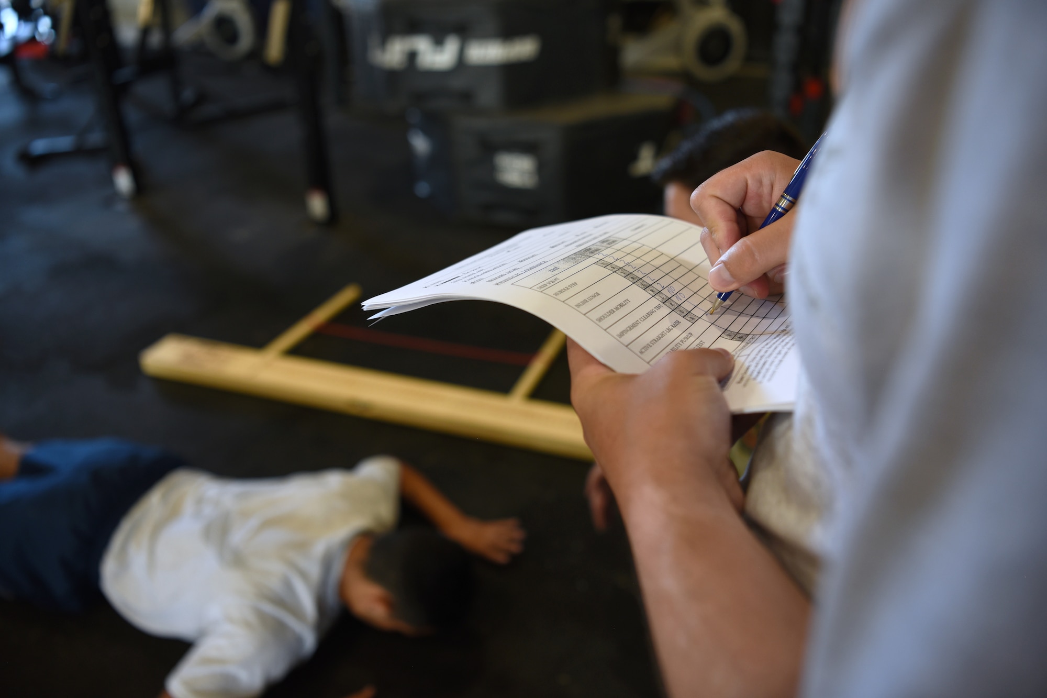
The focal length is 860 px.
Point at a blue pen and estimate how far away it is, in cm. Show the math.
Location: (780, 207)
Endpoints: (711, 313), (824, 135)
Apparent size = √((824 - 711)² + (313 - 135)²) = 211 px
True size ≈ 12.6 cm
Depth = focal length × true size / apparent size = 860 × 12.6 / 211 = 51.4 cm
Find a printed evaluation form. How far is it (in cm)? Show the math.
Location: (624, 299)
Endpoints: (369, 299), (793, 343)
Apparent size = √((793 - 369)² + (343 - 299)²) = 426 px
True size ≈ 25.2 cm
Depth = focal length × true size / apparent size = 860 × 25.2 / 426 = 50.9 cm
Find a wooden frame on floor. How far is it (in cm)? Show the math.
Location: (375, 388)
Endpoints: (148, 347), (579, 422)
Apparent size = √((579 - 148)² + (422 - 347)²) = 437 px
True size ≈ 84.7 cm
Depth = focal length × true size / apparent size = 860 × 84.7 / 437 = 166.7 cm
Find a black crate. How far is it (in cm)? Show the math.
Location: (542, 159)
Endpoints: (416, 172), (659, 149)
Apparent size = √((659 - 416)² + (172 - 149)²) = 244 px
True size ≈ 69.8 cm
Depth = focal length × true size / apparent size = 860 × 69.8 / 244 = 246.0 cm
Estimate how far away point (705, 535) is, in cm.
38.0
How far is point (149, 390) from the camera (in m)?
1.799
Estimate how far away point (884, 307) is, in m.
0.294
